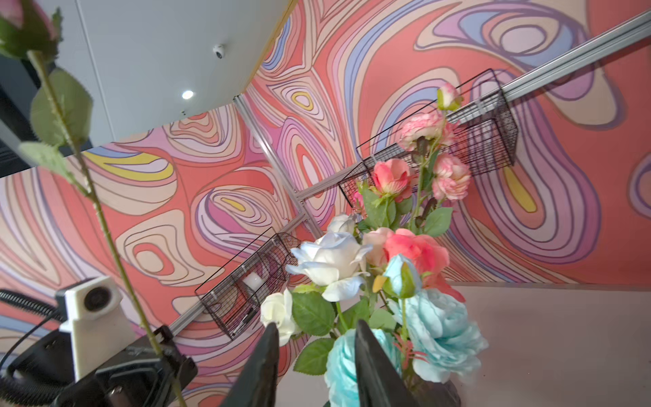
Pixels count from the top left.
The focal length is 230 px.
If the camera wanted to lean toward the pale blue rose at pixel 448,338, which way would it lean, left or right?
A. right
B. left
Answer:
A.
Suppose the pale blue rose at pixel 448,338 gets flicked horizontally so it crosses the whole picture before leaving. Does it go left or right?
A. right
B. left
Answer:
B.
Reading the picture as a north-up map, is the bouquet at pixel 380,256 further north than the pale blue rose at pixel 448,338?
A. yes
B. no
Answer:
A.
